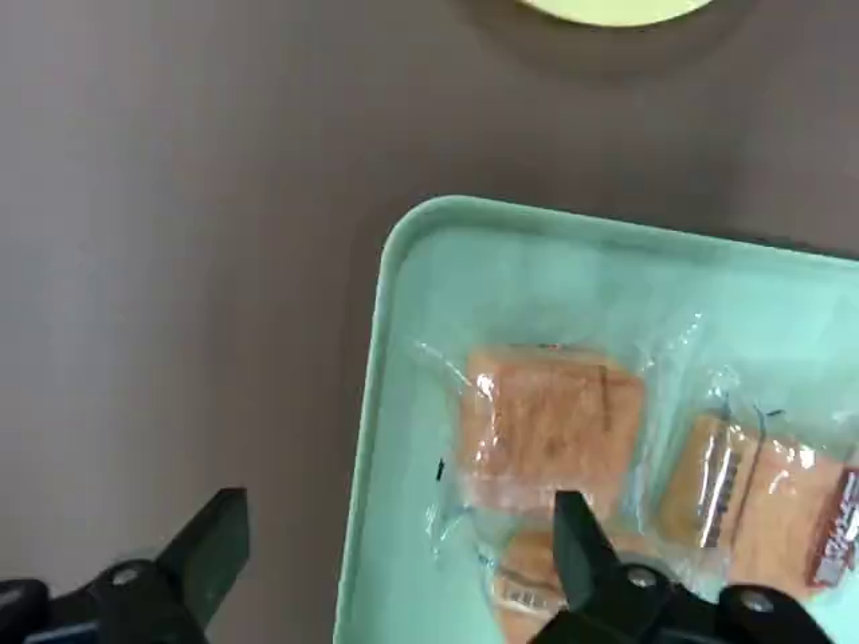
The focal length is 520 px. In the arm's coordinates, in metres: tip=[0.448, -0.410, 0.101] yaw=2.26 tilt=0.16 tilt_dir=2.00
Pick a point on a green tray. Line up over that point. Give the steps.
Green tray: pixel (463, 258)
Where the gripper would land: (387, 399)
Offset right in the picture ≈ 0.038 m
Offset up in the picture ≈ 0.068 m
Picture right, in the arm's axes = (cos(yaw), sin(yaw)) = (cos(2.26), sin(2.26)) = (-0.636, 0.772)
Picture up, in the arm's axes = (-sin(yaw), cos(yaw)) = (-0.772, -0.636)
Move = offset right · picture right + offset up · picture up = 0.038 · (-0.636, 0.772) + 0.068 · (-0.772, -0.636) = (-0.077, -0.014) m
New position = tip + move = (0.448, -0.410) + (-0.077, -0.014) = (0.371, -0.424) m
Distance to move = √((-0.077)² + (-0.014)²) = 0.078 m
Already lined up (within 0.02 m)? 0.078 ≥ 0.02, so no
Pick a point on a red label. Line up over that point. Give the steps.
Red label: pixel (834, 556)
Where the gripper would land: (387, 399)
Offset right in the picture ≈ 0.210 m
Offset up in the picture ≈ -0.073 m
Picture right, in the arm's axes = (cos(yaw), sin(yaw)) = (cos(2.26), sin(2.26)) = (-0.636, 0.772)
Picture up, in the arm's axes = (-sin(yaw), cos(yaw)) = (-0.772, -0.636)
Move = offset right · picture right + offset up · picture up = 0.210 · (-0.636, 0.772) + (-0.073) · (-0.772, -0.636) = (-0.077, 0.209) m
New position = tip + move = (0.448, -0.410) + (-0.077, 0.209) = (0.371, -0.201) m
Distance to move = √((-0.077)² + 0.209²) = 0.223 m
Already lined up (within 0.02 m)? 0.223 ≥ 0.02, so no
